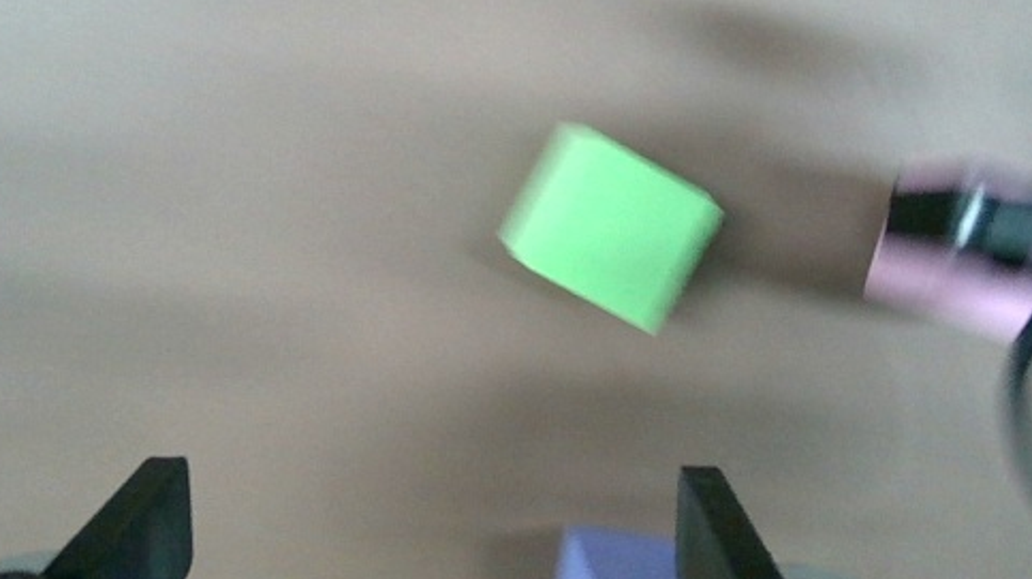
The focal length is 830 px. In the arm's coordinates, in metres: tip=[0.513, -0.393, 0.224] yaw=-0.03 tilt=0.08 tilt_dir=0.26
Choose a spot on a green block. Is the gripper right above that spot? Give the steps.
Green block: pixel (605, 225)
Going straight down, the gripper lands at: (431, 294)
Error right in the picture ~ 0.068 m
Error up in the picture ~ 0.038 m
Picture right, in the arm's axes = (cos(yaw), sin(yaw)) = (cos(-0.03), sin(-0.03)) = (1.000, -0.030)
Picture up, in the arm's axes = (-sin(yaw), cos(yaw)) = (0.030, 1.000)
Move = error right * picture right + error up * picture up = 0.068 * (1.000, -0.030) + 0.038 * (0.030, 1.000) = (0.069, 0.036) m
New position = tip + move = (0.513, -0.393) + (0.069, 0.036) = (0.582, -0.357) m
Distance to move = sqrt(0.069**2 + 0.036**2) = 0.078 m
Lined up (within 0.02 m)? 0.078 >= 0.02, so no
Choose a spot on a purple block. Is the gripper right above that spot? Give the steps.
Purple block: pixel (962, 289)
Going straight down, the gripper lands at: (431, 294)
Error right in the picture ~ 0.208 m
Error up in the picture ~ 0.011 m
Picture right, in the arm's axes = (cos(yaw), sin(yaw)) = (cos(-0.03), sin(-0.03)) = (1.000, -0.030)
Picture up, in the arm's axes = (-sin(yaw), cos(yaw)) = (0.030, 1.000)
Move = error right * picture right + error up * picture up = 0.208 * (1.000, -0.030) + 0.011 * (0.030, 1.000) = (0.208, 0.005) m
New position = tip + move = (0.513, -0.393) + (0.208, 0.005) = (0.721, -0.388) m
Distance to move = sqrt(0.208**2 + 0.005**2) = 0.208 m
Lined up (within 0.02 m)? 0.208 >= 0.02, so no
